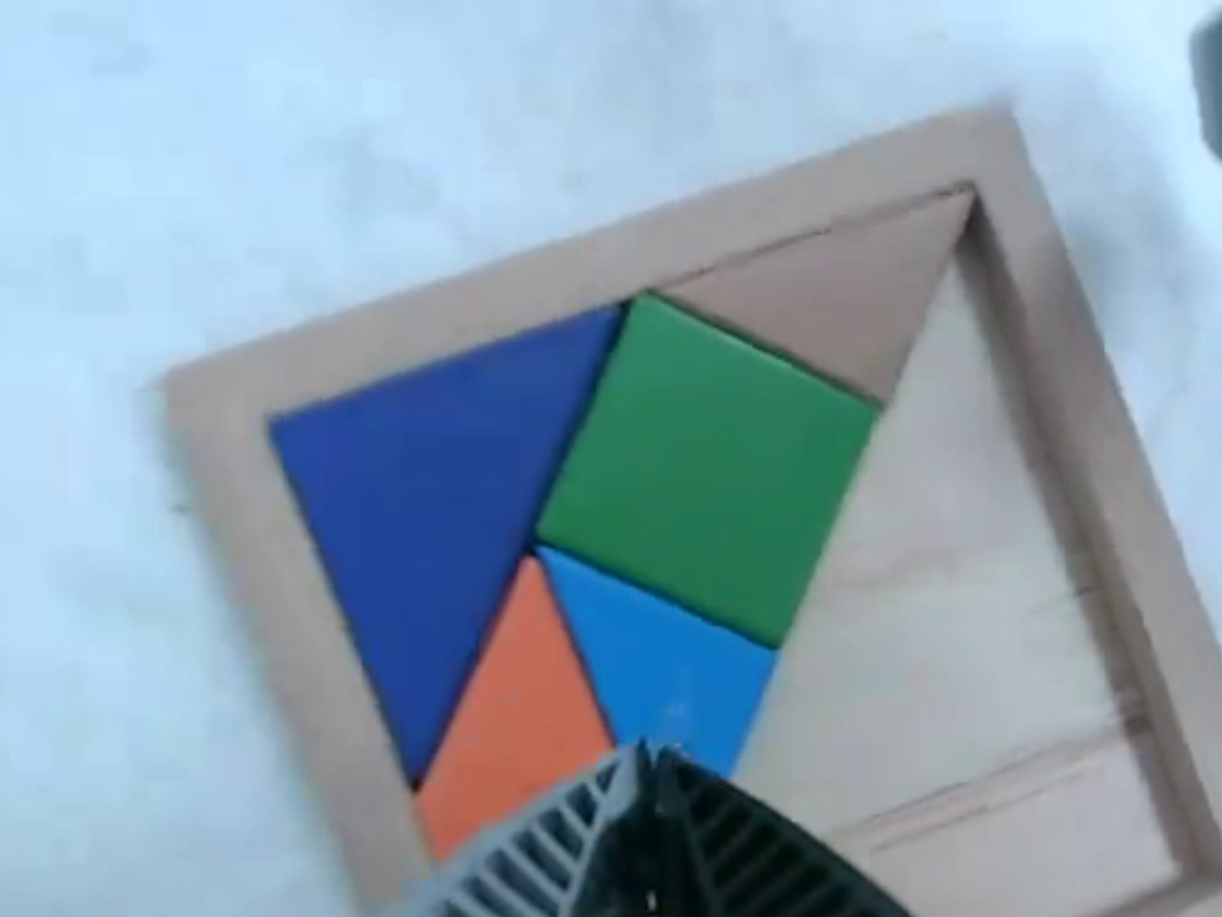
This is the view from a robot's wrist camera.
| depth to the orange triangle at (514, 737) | 5.6 inches |
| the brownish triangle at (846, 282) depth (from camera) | 6.0 inches |
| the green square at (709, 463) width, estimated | 1.4 inches |
